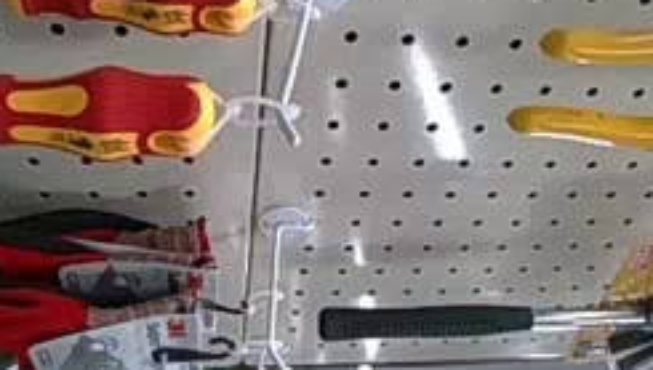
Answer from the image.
**Question:** The point at 27,326 — depth?
**Answer:** Close to 10.8 inches.

**Question:** What's the as-the-crow-flies distance from the point at 555,11 to the point at 27,326?
**Answer:** That's roughly 12.0 inches.

**Question:** What's the distance from my viewpoint to the point at 467,275?
**Answer:** It's about 18.5 inches away.

**Question:** Estimate how far from the lens the point at 25,155 is.
**Answer:** It's about 12.3 inches away.

**Question:** Determine whether the point at 555,11 is positioned at a distance of less than 26 inches from the camera. Write 1 for yes and 0 for no.
**Answer:** 1

